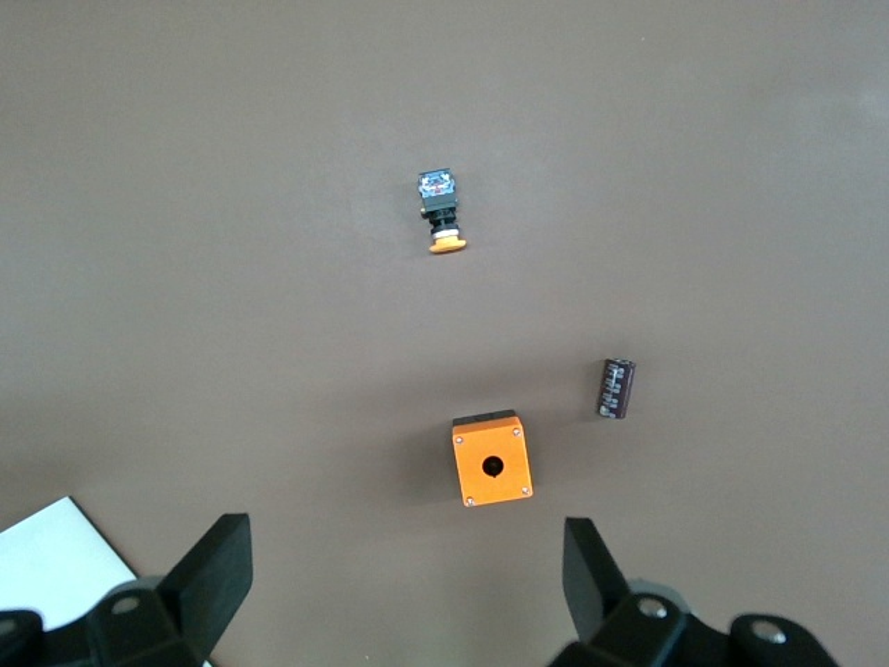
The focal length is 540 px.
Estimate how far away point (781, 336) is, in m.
0.593
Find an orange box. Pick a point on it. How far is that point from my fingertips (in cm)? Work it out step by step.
Where the fingertips would meet: at (412, 531), depth ≈ 16.4 cm
Orange box: at (489, 441), depth ≈ 54.6 cm
Forward = object depth - fingertip depth = 54.6 - 16.4 = 38.2 cm
Right of the fingertips ≈ 5.3 cm
Down from the fingertips ≈ 4.7 cm
Total distance = √(forward² + right² + down²) = √(38.2² + 5.3² + 4.7²) = 38.9 cm
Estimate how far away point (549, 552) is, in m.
0.628
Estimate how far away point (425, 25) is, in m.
0.553
